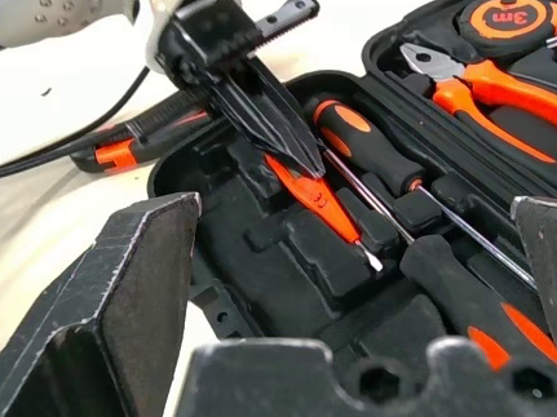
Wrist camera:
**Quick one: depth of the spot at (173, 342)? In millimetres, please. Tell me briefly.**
Along the camera's viewing axis, the spot at (173, 342) is 85 mm out.

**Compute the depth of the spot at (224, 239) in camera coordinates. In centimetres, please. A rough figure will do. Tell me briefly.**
The distance between the lens and the spot at (224, 239) is 28 cm.

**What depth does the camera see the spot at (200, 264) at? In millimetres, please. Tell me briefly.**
The camera sees the spot at (200, 264) at a depth of 249 mm.

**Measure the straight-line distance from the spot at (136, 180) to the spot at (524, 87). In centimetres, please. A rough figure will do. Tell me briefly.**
From the spot at (136, 180) to the spot at (524, 87) it is 24 cm.

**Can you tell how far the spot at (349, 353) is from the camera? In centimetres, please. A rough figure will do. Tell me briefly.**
The camera sees the spot at (349, 353) at a depth of 21 cm.

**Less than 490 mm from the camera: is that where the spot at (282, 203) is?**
Yes

